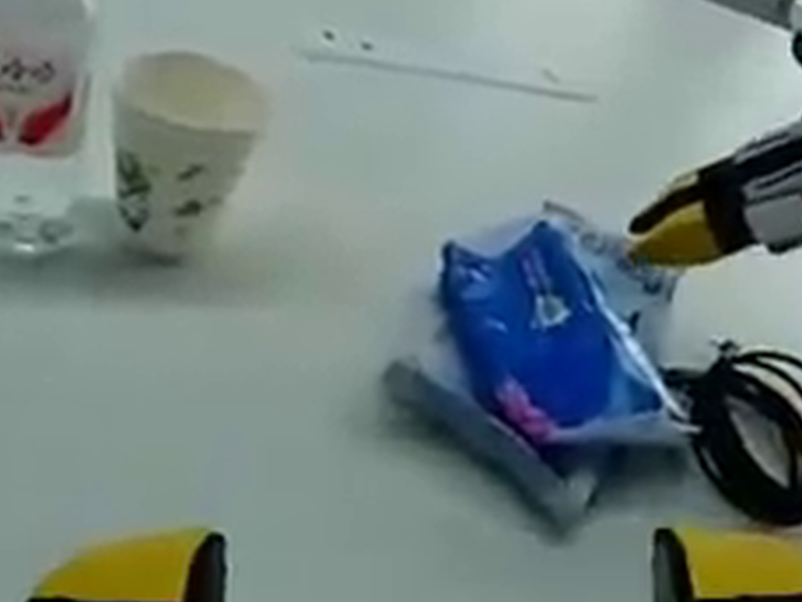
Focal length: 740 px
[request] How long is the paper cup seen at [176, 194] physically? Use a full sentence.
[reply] At its longest, the paper cup seen at [176, 194] measures roughly 9.2 centimeters.
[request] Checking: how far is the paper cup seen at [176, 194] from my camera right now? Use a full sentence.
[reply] In this image, the depth of the paper cup seen at [176, 194] is roughly 31.2 centimeters.
